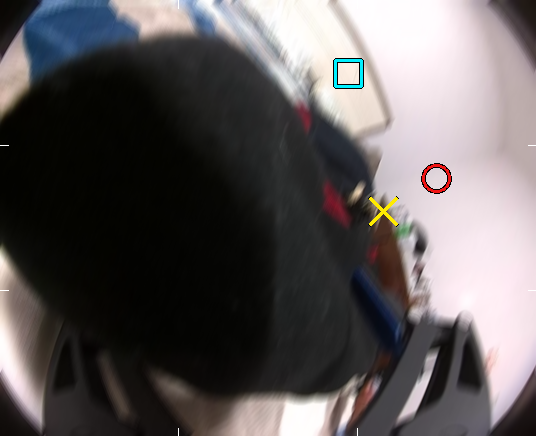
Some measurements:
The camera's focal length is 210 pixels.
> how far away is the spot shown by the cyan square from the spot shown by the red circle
Roughly 1.42m.
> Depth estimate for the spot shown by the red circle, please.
Roughly 1.63m.
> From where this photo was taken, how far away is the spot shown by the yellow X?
Roughly 1.33m.
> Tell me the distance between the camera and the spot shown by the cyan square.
Roughly 1.26m.
